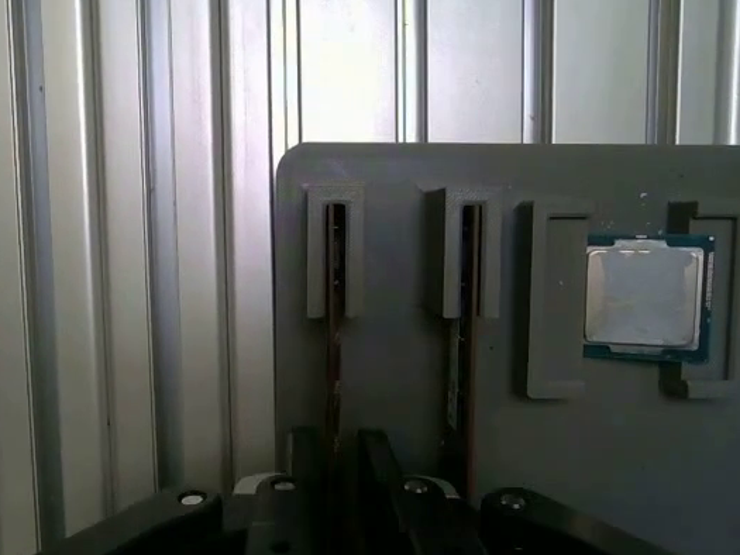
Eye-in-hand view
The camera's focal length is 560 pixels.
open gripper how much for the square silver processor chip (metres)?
0.031 m
